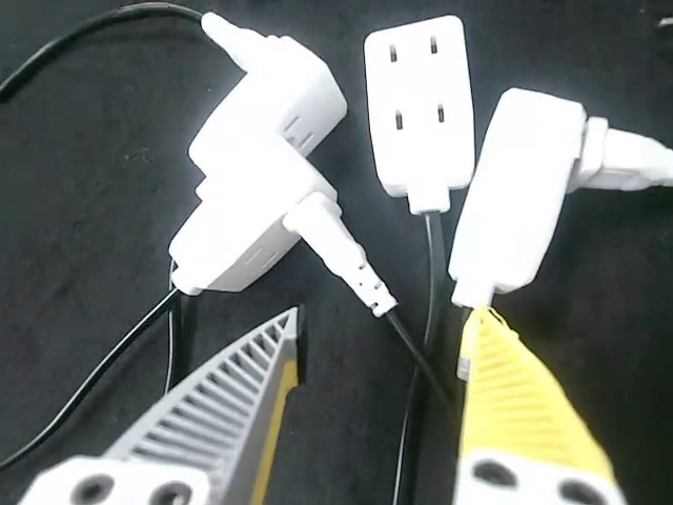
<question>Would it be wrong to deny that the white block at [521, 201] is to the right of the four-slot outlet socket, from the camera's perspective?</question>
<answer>yes</answer>
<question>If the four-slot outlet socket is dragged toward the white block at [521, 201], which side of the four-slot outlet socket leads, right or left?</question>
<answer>right</answer>
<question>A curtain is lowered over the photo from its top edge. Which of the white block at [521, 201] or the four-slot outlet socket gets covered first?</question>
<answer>the four-slot outlet socket</answer>
